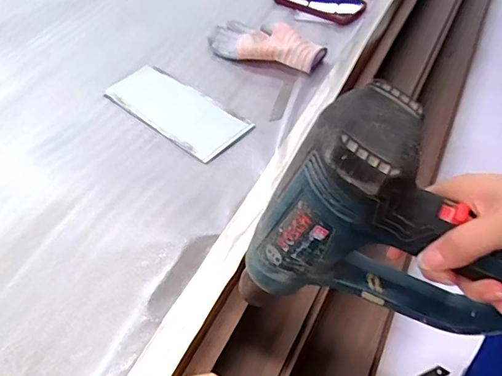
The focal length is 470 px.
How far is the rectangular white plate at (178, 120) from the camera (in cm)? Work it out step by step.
Endpoints: (121, 80), (231, 145)
True size ≈ 18.6 cm
Apparent size = √((231 − 121)² + (145 − 80)²) = 128 px
Distance from the camera = focal length × true size ÷ apparent size = 470 × 18.6 ÷ 128 = 68.3 cm
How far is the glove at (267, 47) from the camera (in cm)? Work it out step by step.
Endpoints: (211, 32), (326, 54)
True size ≈ 19.0 cm
Apparent size = √((326 − 211)² + (54 − 32)²) = 117 px
Distance from the camera = focal length × true size ÷ apparent size = 470 × 19.0 ÷ 117 = 76.3 cm
